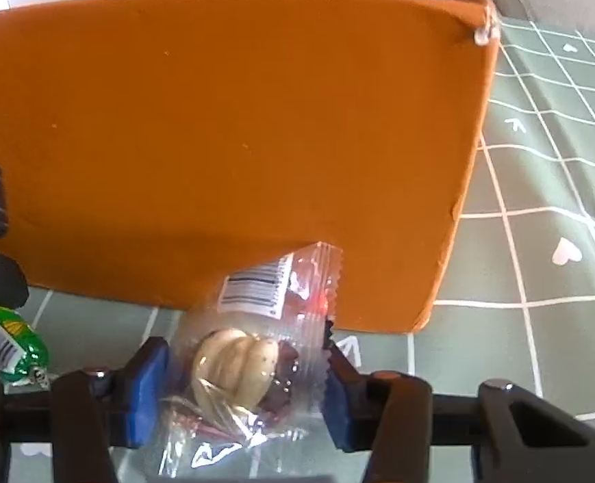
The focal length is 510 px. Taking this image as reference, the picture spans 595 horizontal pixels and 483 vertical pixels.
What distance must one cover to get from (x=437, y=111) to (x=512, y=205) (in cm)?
13.1

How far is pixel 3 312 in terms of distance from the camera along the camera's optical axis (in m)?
0.159

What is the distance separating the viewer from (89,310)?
186mm

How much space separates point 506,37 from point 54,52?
0.367 metres

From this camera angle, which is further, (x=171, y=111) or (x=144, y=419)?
(x=171, y=111)

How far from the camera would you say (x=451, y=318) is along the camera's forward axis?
0.607 feet

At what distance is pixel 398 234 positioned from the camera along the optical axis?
5.66 inches

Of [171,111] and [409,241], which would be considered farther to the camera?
[409,241]

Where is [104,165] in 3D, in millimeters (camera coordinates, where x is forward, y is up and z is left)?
(138, 22, 55)

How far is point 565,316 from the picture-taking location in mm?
182

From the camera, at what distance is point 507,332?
7.08 inches

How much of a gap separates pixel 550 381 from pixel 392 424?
4.56 inches

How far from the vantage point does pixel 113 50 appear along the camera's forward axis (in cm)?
11.2

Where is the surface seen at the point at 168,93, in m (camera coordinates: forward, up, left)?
(0.119, 0.036, 0.031)

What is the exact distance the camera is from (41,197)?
0.495 ft

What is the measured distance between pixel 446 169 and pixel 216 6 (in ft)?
0.224
